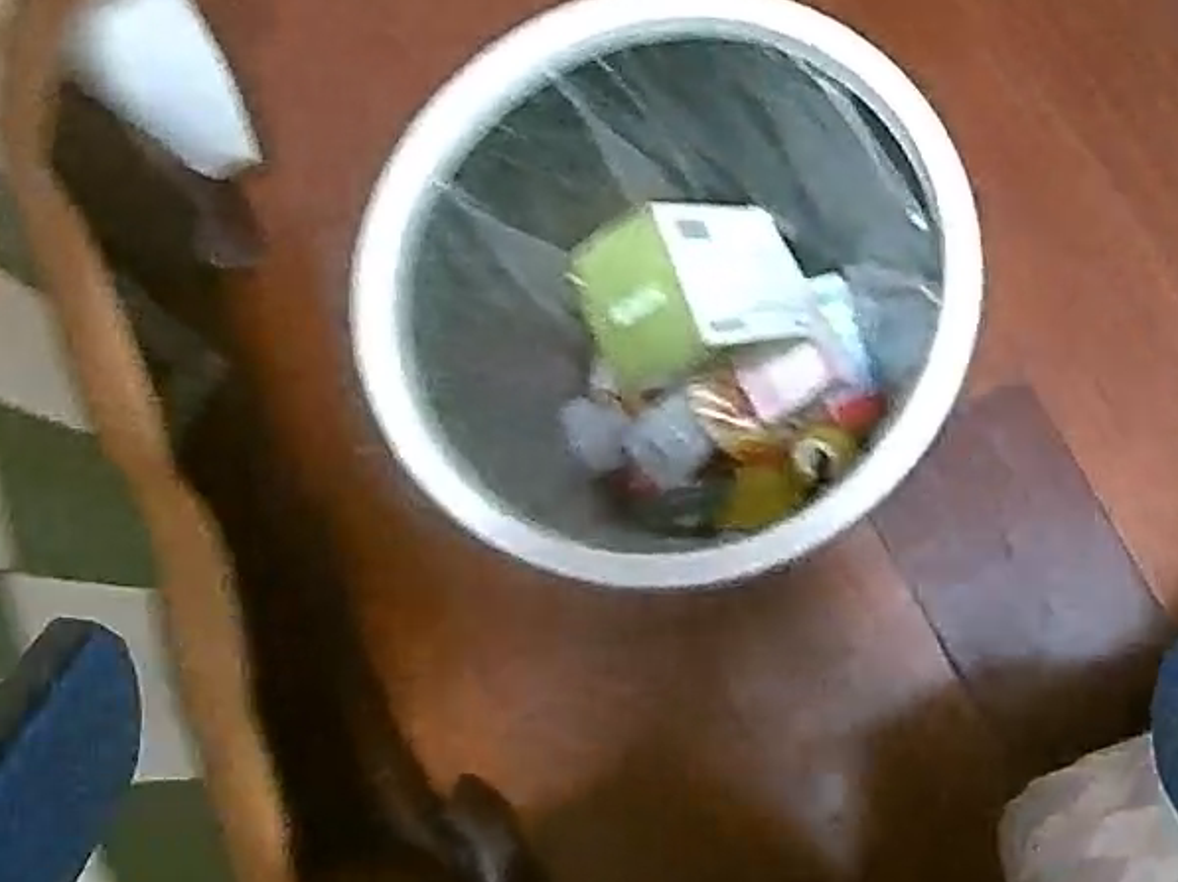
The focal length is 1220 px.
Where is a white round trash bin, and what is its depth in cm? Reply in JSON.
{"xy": [725, 95], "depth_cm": 54.6}
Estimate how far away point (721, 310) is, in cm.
54.4
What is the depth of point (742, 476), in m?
0.644
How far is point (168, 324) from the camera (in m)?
0.724
